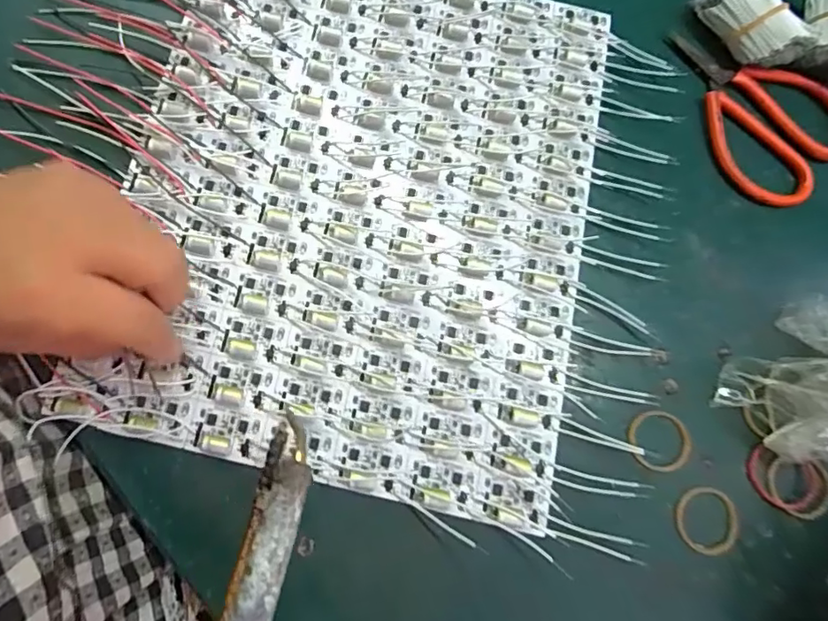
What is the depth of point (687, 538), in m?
0.25
